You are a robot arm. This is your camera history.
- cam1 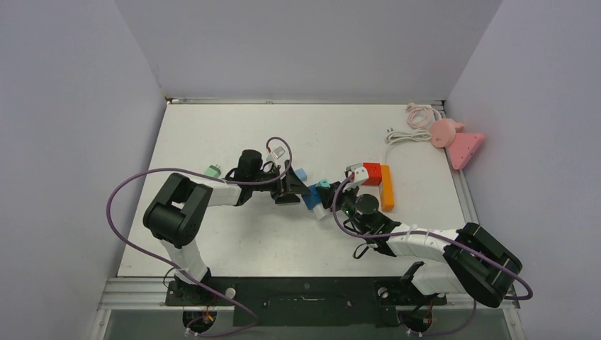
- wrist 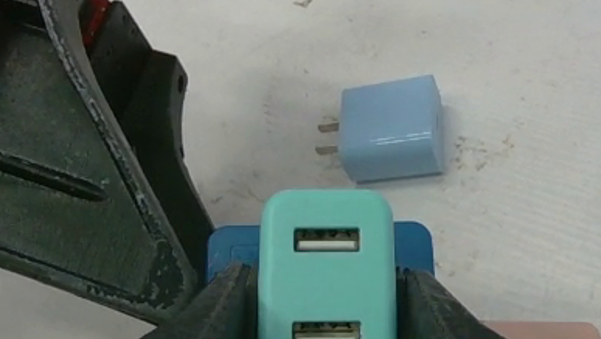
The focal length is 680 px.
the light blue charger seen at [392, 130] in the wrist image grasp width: 4.7 centimetres.
